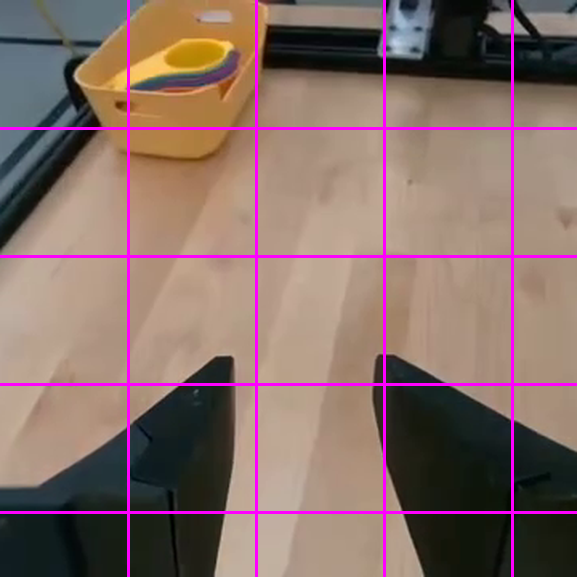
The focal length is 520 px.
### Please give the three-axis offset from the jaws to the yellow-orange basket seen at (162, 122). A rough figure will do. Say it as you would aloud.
one hundred millimetres left; forty-one millimetres up; four hundred three millimetres forward

